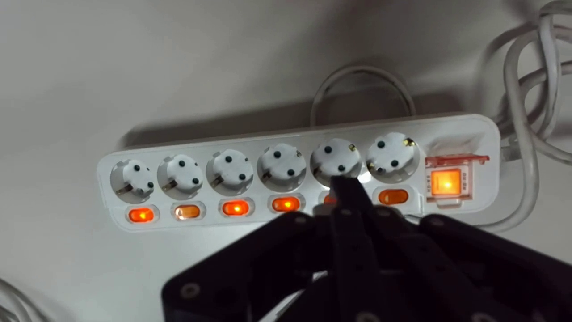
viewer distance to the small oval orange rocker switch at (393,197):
252 mm.
